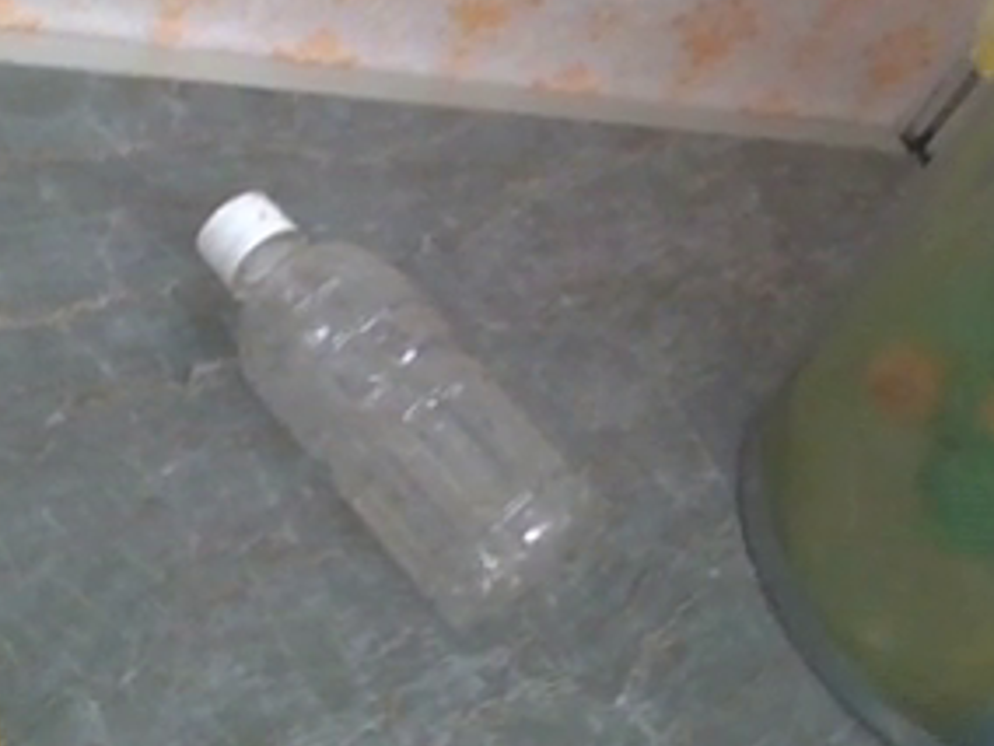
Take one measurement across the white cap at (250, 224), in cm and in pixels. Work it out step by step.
Actual size ≈ 2.9 cm
Endpoints: (209, 263), (273, 203)
Size in the image = sqrt((273 - 209)^2 + (263 - 203)^2) = 88 px
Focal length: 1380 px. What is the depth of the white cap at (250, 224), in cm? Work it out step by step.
Depth = focal length * actual size / size in the image = 1380 * 2.9 / 88 = 45.5 cm
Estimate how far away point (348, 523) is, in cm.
45.7
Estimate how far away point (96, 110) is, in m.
0.535
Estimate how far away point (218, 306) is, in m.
0.495
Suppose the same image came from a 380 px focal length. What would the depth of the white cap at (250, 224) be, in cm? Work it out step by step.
Depth = focal length * actual size / size in the image = 380 * 2.9 / 88 = 12.5 cm
